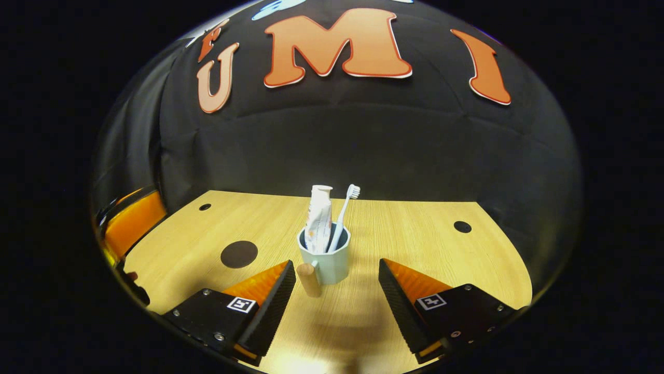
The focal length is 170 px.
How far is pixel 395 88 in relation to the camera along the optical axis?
0.918 ft

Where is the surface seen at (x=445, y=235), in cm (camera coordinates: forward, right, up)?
(29.8, 25.2, -11.3)

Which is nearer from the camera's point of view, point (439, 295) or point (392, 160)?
point (439, 295)

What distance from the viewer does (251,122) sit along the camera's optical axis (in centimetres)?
40.3

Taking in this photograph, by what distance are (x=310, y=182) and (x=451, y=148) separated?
0.411 metres

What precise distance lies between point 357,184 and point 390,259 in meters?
0.253

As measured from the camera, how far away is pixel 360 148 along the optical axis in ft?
1.287

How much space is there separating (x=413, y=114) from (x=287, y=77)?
31.9 centimetres

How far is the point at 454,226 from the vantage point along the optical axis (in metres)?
0.318

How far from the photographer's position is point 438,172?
380 millimetres

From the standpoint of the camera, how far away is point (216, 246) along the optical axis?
0.301 m

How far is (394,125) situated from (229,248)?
19.57 inches

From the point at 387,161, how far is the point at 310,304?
0.386 meters

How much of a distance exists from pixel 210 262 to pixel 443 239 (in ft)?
1.686

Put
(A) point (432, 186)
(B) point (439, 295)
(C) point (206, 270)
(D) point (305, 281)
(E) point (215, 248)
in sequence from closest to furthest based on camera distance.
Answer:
(B) point (439, 295) → (D) point (305, 281) → (C) point (206, 270) → (E) point (215, 248) → (A) point (432, 186)

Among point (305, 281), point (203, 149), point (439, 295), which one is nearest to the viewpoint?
point (439, 295)

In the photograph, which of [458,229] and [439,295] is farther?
[458,229]

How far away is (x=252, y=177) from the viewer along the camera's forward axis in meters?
0.531

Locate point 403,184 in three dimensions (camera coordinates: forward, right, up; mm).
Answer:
(427, 192, 21)

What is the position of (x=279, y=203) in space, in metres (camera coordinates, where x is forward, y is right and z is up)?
(0.483, -0.163, -0.041)

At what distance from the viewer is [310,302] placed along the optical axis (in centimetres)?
19.6

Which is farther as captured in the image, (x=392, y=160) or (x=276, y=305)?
(x=392, y=160)

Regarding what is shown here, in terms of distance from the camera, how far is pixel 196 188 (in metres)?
0.586
